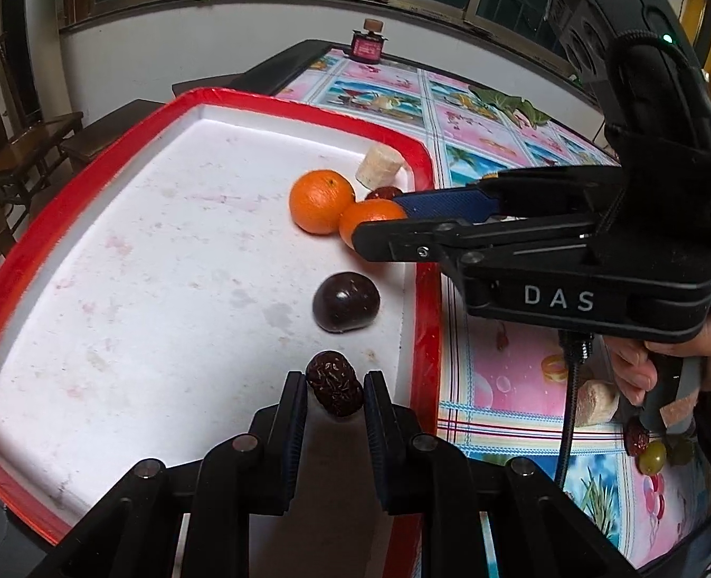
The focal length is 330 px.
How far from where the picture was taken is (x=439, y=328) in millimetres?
134

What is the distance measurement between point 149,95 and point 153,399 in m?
1.73

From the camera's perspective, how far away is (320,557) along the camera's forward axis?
0.09m

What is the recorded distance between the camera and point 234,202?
0.18m

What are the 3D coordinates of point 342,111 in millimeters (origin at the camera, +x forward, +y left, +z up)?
(322, 12, 196)

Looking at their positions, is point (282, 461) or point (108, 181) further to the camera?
point (108, 181)

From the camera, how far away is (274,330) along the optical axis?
5.60 inches

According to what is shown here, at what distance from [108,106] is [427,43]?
5.282 feet

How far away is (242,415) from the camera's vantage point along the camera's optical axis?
116 millimetres

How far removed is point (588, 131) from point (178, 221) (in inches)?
69.09

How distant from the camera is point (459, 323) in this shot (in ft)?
0.58

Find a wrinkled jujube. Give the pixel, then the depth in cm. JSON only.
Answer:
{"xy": [335, 382], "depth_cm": 11.8}

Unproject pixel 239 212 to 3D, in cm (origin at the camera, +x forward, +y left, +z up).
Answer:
(18.0, 6.8, 4.6)

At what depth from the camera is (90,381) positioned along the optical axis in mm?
102

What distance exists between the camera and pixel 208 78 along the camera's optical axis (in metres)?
1.06

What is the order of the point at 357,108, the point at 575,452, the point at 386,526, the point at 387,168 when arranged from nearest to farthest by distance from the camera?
the point at 386,526, the point at 575,452, the point at 387,168, the point at 357,108

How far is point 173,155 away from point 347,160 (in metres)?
0.14

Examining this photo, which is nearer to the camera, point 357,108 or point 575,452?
point 575,452
